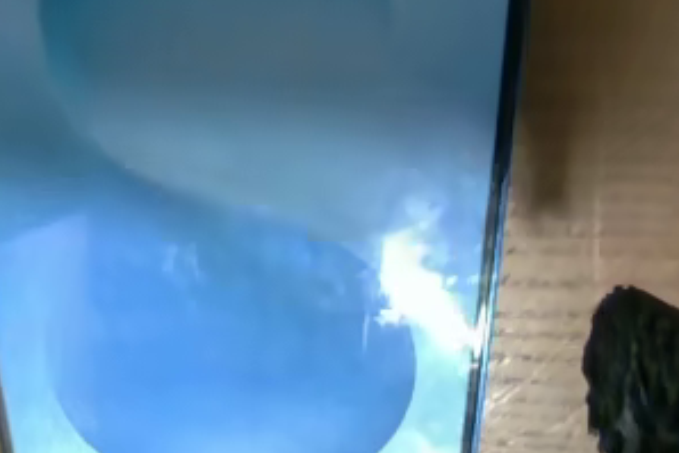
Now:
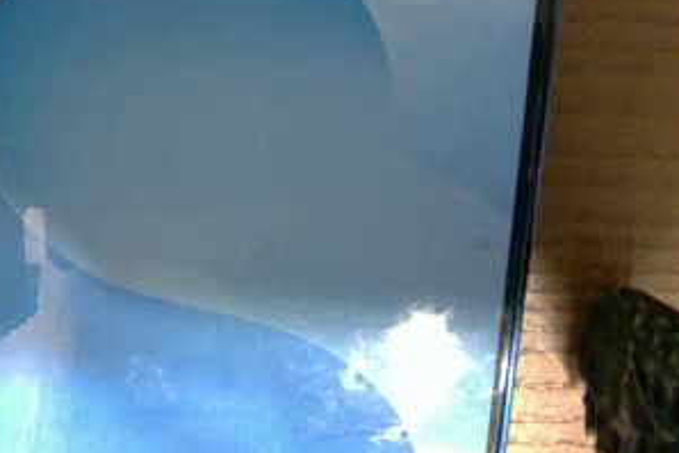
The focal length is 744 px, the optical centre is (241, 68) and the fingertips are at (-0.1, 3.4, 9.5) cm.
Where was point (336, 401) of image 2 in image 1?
[343, 286]
